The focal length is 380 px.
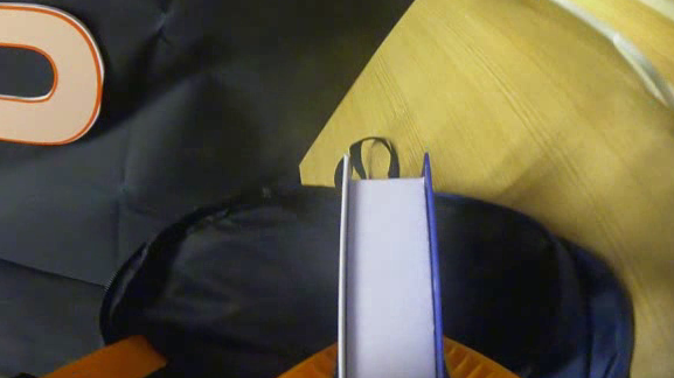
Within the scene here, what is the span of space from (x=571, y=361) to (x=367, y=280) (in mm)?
175

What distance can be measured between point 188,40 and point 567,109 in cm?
42.8

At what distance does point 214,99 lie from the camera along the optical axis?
515 mm

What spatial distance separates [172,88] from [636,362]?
0.606 metres

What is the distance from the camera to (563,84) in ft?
0.886

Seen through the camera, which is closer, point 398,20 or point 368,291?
point 368,291

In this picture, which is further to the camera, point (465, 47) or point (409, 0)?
point (409, 0)

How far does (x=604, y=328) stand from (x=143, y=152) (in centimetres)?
62.7

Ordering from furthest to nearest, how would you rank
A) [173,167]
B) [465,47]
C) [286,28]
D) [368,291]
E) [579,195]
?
[173,167] → [286,28] → [465,47] → [579,195] → [368,291]

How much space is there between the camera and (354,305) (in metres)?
0.107

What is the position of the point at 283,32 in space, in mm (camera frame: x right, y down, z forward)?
(-75, -234, 451)

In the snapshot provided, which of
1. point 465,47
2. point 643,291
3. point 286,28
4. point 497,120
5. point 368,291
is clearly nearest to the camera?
point 368,291

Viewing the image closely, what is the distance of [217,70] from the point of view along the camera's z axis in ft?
1.546

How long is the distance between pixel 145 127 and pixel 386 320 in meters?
0.524

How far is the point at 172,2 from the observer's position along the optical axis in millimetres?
349

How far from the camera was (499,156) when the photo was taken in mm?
325

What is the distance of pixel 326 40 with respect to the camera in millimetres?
490

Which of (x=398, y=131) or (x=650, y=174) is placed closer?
(x=650, y=174)

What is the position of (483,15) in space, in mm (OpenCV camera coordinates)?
(165, -231, 367)

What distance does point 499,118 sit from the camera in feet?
1.089

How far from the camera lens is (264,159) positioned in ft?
2.259

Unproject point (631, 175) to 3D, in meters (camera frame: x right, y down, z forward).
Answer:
(0.211, -0.011, 0.208)

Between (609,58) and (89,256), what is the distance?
0.892 metres
